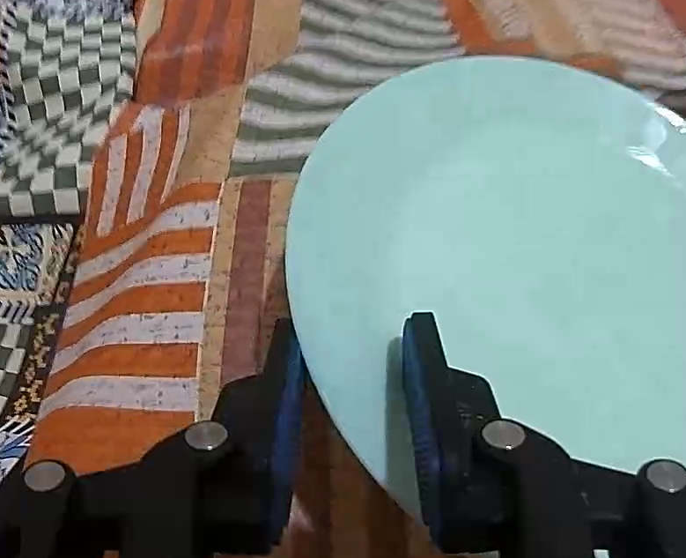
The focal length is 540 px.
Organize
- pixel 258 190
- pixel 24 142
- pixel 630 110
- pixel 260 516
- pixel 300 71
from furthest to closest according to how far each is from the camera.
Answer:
pixel 24 142 → pixel 300 71 → pixel 258 190 → pixel 630 110 → pixel 260 516

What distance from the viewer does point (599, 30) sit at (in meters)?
0.324

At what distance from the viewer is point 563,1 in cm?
34.4

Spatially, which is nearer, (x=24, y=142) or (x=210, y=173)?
(x=210, y=173)

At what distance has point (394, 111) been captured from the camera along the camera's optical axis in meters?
0.155

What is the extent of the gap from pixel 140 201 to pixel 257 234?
77mm

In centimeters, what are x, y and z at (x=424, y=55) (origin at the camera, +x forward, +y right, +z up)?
(29.6, 4.8, 13.0)

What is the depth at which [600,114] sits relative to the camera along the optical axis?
0.557ft

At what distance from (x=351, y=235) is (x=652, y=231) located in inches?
4.00

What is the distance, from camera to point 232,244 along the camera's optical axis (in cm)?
20.3

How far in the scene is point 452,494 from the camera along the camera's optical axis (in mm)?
75

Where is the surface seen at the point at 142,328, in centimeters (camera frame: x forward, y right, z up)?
(18.9, -7.3, -2.0)

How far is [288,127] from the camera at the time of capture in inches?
9.61

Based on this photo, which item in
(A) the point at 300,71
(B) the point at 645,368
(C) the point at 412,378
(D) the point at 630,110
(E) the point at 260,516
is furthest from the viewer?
(A) the point at 300,71

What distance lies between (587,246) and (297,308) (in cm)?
9.2

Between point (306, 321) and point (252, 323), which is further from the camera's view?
point (252, 323)

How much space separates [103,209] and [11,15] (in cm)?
19.4

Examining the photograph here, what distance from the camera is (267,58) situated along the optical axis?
12.43 inches

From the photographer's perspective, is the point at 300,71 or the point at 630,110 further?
the point at 300,71

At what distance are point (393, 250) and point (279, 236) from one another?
77 mm

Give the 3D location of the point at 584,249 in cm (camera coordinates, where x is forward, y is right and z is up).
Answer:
(15.2, 7.3, 0.7)

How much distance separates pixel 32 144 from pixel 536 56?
0.320m

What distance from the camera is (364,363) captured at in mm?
118
